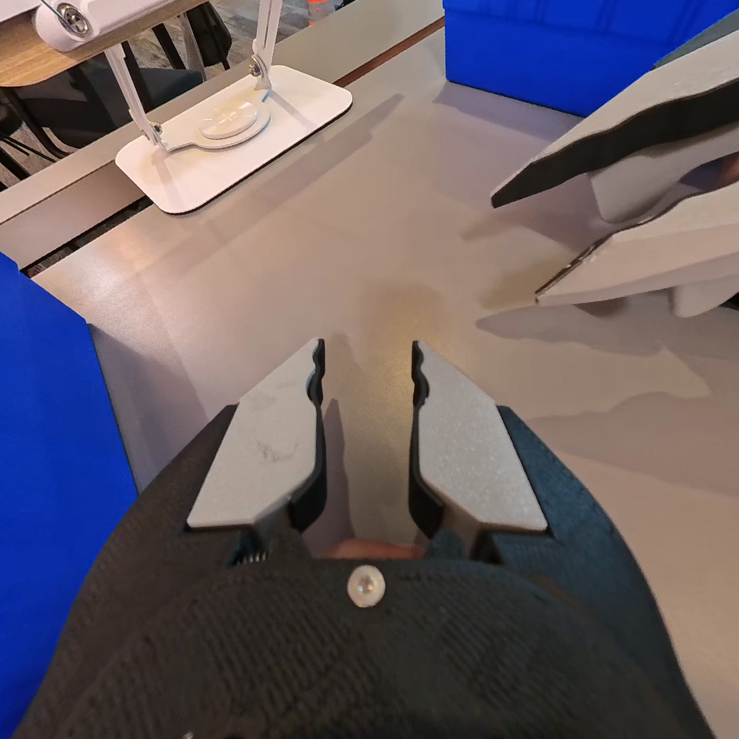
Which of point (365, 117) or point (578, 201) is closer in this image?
point (578, 201)

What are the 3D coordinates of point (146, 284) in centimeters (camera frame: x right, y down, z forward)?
(-17.6, -6.7, 24.5)

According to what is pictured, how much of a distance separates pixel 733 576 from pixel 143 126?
496 mm

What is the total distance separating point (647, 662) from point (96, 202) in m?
0.46

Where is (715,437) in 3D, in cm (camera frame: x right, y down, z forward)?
(16.1, 3.1, 14.4)

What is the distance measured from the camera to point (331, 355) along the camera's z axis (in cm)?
19.3

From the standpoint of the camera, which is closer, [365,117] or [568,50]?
[568,50]

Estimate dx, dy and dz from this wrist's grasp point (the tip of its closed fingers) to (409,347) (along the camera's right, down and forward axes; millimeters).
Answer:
(25, 1, 35)

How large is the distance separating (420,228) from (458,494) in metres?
0.21

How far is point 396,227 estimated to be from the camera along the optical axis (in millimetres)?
234

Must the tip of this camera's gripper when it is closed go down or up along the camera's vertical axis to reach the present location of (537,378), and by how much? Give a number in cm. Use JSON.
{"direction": "down", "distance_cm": 1.9}

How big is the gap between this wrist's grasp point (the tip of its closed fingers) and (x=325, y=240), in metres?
0.12

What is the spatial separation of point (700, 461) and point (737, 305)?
0.311 ft

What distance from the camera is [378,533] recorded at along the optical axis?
147 mm

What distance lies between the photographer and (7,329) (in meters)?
0.15

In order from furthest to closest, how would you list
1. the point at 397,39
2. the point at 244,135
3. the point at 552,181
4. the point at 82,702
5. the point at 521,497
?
1. the point at 397,39
2. the point at 244,135
3. the point at 552,181
4. the point at 521,497
5. the point at 82,702

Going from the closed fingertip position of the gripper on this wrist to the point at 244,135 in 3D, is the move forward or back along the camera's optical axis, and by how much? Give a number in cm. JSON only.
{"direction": "forward", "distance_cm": 15.3}

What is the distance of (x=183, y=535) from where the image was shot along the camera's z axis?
6.0 cm

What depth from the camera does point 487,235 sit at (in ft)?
0.71

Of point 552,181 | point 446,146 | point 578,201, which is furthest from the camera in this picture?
point 446,146

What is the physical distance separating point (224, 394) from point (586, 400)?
20.4cm

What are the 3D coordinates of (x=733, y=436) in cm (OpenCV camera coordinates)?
(16.8, 3.1, 14.3)

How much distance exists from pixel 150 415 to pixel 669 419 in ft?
0.93

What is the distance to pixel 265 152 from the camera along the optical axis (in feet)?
0.97

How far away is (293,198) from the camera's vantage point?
0.27 meters

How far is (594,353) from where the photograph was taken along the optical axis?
0.17 m

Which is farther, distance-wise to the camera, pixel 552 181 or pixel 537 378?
pixel 537 378
